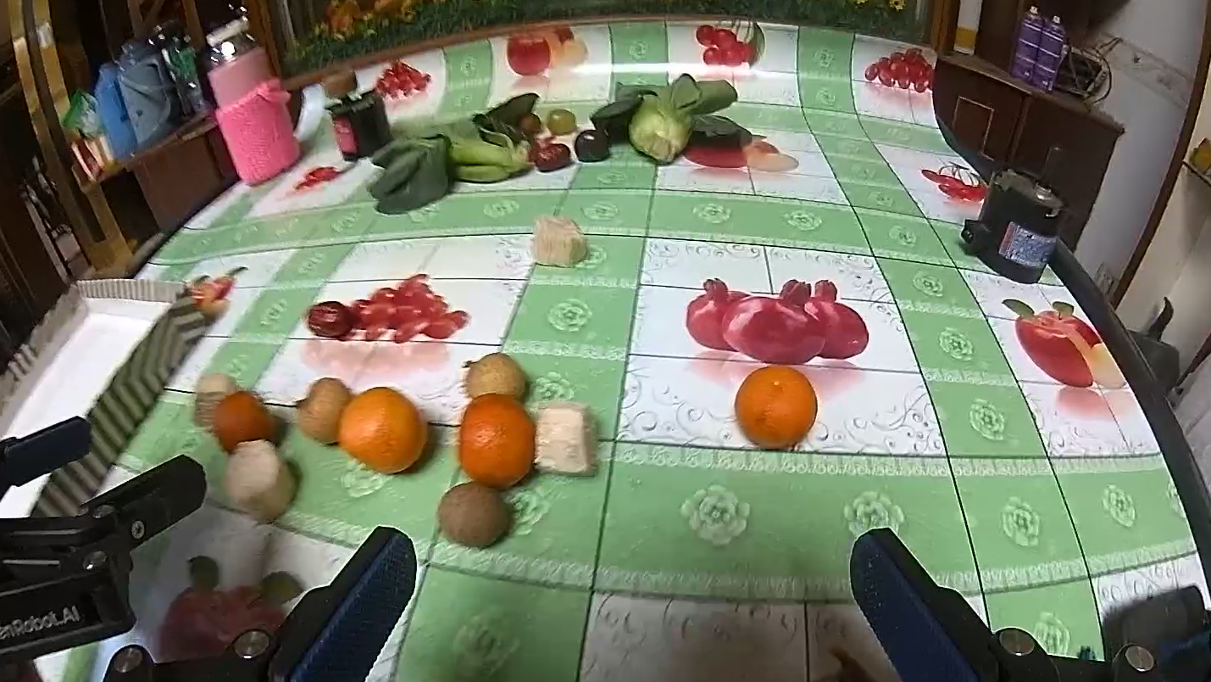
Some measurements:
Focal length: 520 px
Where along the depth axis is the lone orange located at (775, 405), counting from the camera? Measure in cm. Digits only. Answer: 18
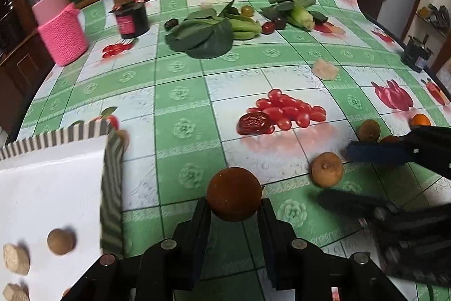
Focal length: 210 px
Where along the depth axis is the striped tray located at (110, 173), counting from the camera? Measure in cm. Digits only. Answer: 13
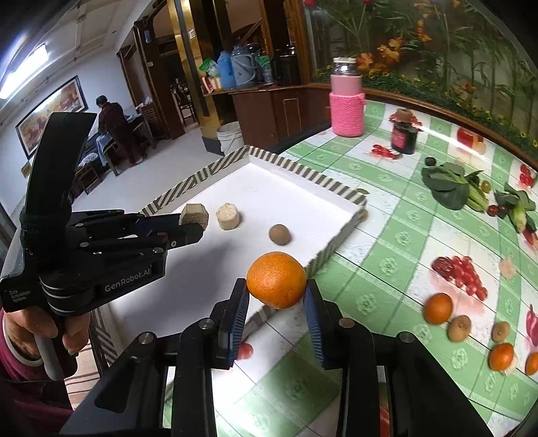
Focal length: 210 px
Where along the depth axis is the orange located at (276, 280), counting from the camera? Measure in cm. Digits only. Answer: 10
